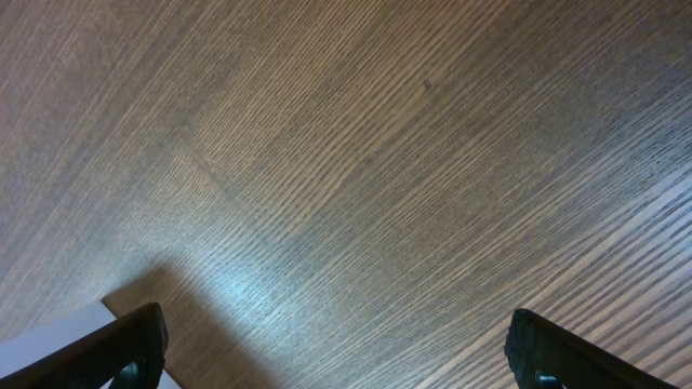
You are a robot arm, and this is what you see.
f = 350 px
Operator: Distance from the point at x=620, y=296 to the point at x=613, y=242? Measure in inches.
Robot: 1
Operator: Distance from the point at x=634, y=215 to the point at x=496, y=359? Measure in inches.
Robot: 4
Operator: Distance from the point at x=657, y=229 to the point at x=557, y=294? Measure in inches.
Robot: 2
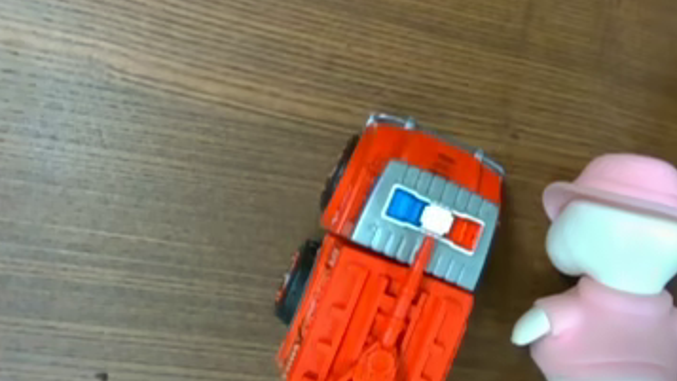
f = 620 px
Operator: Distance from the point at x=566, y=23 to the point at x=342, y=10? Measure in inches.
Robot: 4
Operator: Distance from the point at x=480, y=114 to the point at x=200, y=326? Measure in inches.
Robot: 6
